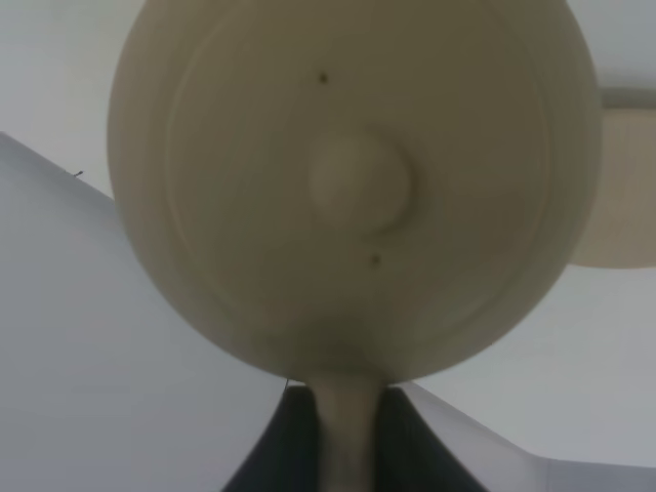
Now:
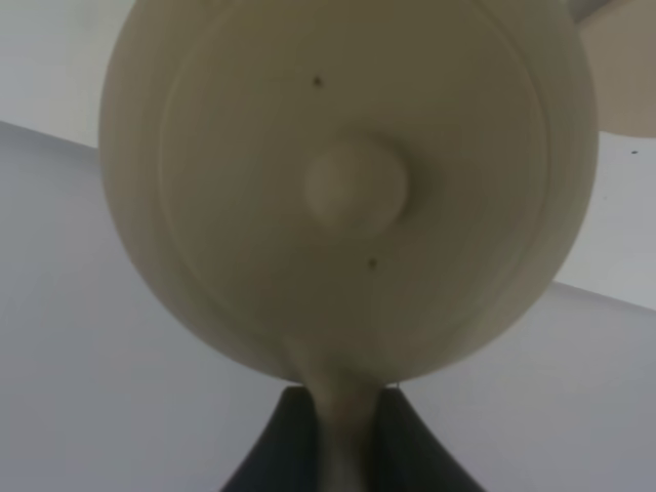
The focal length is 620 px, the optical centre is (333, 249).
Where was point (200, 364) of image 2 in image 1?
[46, 396]
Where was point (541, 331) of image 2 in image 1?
hidden
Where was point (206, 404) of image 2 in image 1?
[40, 443]
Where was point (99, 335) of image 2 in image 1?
out of view
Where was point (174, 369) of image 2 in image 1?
[15, 395]
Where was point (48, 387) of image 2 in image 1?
out of view
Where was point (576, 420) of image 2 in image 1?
out of view
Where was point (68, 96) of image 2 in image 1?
out of view
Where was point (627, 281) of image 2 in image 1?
[491, 405]
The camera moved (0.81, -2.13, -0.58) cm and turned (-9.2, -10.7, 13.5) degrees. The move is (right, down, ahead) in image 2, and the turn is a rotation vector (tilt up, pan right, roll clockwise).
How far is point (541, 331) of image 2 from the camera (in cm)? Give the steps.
Same point in image 1: hidden, so can't triangulate
Estimated depth: about 49.8 cm
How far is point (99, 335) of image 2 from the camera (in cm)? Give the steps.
Same point in image 1: out of view, so can't triangulate
Estimated depth: about 37.2 cm
